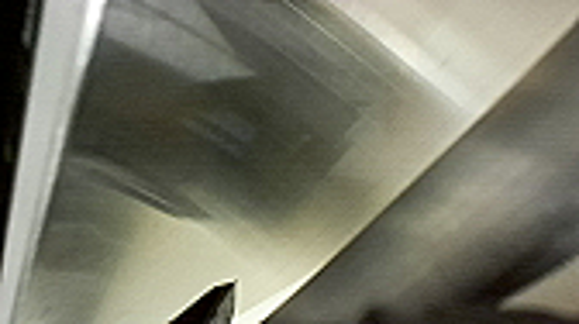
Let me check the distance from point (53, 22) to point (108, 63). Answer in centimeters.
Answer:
Just about 2.4 centimeters.
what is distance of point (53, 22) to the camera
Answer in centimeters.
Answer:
The depth is 12.3 centimeters.
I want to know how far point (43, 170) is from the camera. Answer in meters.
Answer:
Depth: 0.162 meters.
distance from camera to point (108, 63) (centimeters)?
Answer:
Roughly 14.0 centimeters from the viewpoint.
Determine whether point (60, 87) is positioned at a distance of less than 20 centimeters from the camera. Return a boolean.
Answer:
True
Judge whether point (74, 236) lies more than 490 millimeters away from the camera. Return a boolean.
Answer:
False
